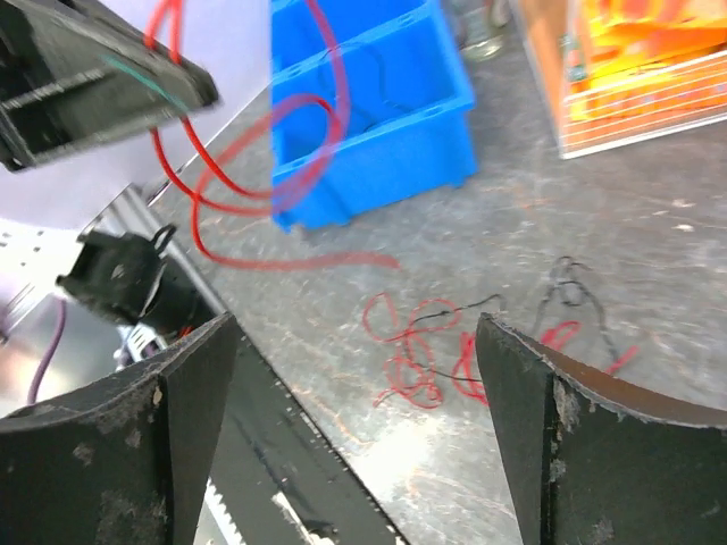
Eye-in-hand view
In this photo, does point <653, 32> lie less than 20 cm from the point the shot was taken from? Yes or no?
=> no
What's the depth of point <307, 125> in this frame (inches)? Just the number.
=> 21.7
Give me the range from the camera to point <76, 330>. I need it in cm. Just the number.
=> 62.3
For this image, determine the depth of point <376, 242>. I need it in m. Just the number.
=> 0.491
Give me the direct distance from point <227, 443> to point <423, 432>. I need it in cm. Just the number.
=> 20.3
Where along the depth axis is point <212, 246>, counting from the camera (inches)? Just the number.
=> 23.2
